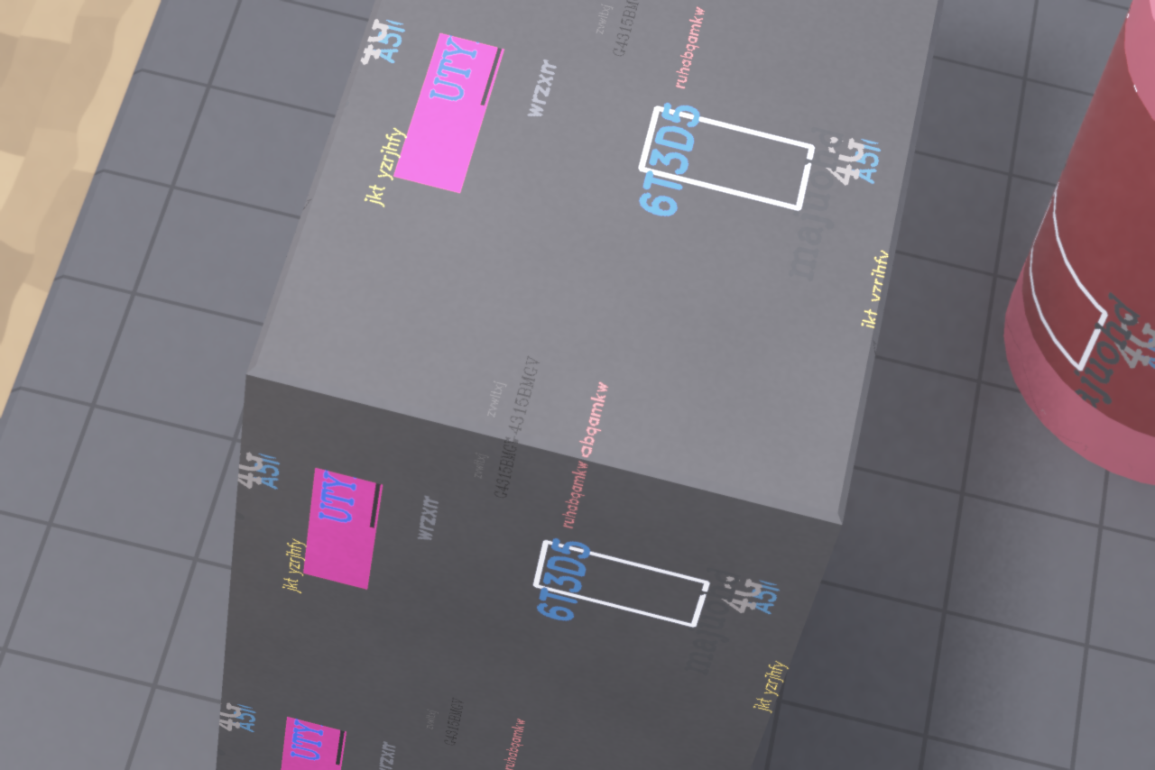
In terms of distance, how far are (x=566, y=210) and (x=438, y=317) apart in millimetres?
21

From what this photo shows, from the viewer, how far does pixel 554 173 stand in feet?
1.13

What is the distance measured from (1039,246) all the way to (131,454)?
0.18 m

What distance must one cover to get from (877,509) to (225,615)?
0.415 ft

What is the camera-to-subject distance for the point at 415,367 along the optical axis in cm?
32.8

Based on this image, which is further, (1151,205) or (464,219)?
(1151,205)

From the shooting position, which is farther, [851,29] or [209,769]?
[209,769]

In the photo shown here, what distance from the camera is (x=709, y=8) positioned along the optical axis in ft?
1.19

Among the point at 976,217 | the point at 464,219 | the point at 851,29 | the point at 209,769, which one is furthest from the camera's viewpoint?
the point at 976,217

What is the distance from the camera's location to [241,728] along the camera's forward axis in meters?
0.39

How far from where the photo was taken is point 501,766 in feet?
1.25

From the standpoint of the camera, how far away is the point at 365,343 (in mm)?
329

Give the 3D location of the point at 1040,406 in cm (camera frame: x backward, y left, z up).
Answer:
(-60.4, -9.1, -0.4)

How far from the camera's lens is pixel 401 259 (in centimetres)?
33.6

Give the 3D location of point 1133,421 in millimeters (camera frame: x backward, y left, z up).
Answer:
(-587, -106, -7)

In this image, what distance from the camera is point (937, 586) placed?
580 millimetres

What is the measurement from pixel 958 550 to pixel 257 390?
281 millimetres

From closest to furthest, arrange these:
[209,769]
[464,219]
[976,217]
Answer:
[464,219]
[209,769]
[976,217]

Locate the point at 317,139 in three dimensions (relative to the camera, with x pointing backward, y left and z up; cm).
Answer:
(-62.3, 5.3, 5.0)

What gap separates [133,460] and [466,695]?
0.710ft

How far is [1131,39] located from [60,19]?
1072 mm

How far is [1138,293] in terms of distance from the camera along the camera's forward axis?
0.56m
